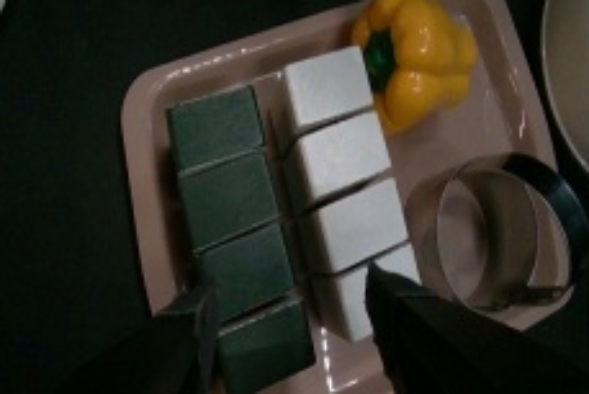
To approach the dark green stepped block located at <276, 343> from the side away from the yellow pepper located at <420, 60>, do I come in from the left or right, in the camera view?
left
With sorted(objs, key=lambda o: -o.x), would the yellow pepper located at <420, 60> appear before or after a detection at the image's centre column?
before
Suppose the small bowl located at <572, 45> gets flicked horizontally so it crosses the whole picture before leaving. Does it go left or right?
left
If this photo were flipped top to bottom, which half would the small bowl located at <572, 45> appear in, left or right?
right
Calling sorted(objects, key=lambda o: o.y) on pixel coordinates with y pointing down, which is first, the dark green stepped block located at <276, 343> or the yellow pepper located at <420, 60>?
the yellow pepper
